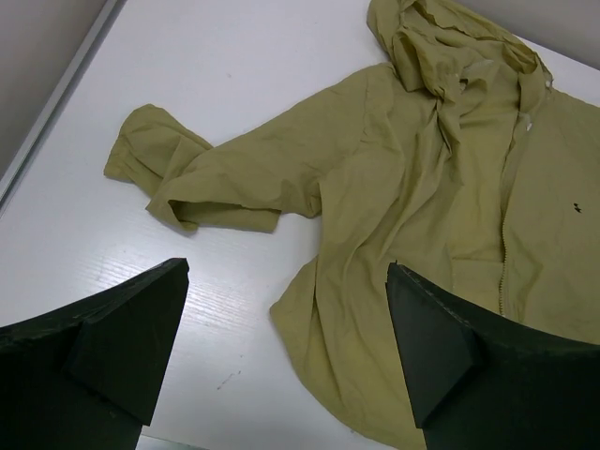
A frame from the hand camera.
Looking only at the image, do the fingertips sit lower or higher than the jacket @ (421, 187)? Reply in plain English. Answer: In the image, the fingertips appear lower than the jacket @ (421, 187).
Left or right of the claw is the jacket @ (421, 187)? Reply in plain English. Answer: For the jacket @ (421, 187), it's right.
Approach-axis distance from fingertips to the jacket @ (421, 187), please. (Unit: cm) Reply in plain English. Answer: 23.6cm or so.
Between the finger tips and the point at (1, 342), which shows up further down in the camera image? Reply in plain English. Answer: In the camera image, the point at (1, 342) appears further down.
